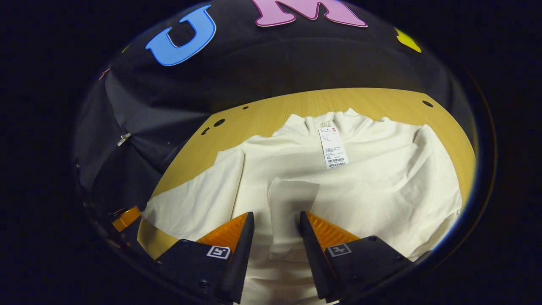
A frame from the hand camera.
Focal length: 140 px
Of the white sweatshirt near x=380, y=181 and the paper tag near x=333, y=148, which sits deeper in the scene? I think the paper tag.
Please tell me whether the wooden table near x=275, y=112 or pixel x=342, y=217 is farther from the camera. The wooden table near x=275, y=112, it's more distant.
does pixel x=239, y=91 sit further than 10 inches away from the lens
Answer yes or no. yes
